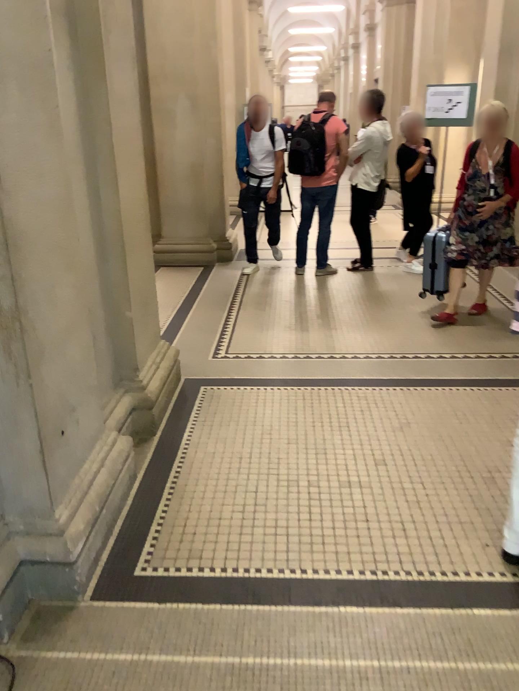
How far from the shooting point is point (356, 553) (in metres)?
2.08

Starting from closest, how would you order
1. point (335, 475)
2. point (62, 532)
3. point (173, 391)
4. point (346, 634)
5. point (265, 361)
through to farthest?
point (346, 634)
point (62, 532)
point (335, 475)
point (173, 391)
point (265, 361)

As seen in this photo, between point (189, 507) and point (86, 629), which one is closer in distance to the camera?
point (86, 629)

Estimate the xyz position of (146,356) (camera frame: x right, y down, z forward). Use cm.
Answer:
(-63, 7, 313)

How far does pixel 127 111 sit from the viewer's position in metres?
2.67

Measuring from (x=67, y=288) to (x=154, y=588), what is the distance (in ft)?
3.49

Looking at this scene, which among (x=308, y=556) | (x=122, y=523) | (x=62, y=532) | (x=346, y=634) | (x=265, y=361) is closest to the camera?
(x=346, y=634)

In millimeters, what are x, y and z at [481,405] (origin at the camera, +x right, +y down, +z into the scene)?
(1220, 340, 3178)

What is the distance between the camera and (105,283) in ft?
8.76

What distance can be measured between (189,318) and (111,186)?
2.03m

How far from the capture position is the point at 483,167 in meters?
4.10

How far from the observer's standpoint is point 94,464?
7.15 feet

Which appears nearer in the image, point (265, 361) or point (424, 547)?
point (424, 547)

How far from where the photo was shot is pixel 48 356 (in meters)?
1.83

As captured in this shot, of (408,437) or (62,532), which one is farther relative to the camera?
(408,437)

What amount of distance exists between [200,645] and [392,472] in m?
1.18

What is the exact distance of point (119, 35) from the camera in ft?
8.29

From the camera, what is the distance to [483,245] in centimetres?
432

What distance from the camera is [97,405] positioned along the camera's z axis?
92.5 inches

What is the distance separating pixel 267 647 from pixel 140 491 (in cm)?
97

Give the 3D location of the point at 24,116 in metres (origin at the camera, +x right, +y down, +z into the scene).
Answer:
(-0.67, -0.65, 1.64)

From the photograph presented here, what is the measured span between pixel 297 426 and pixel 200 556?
41.1 inches

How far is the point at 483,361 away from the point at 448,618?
7.26 ft
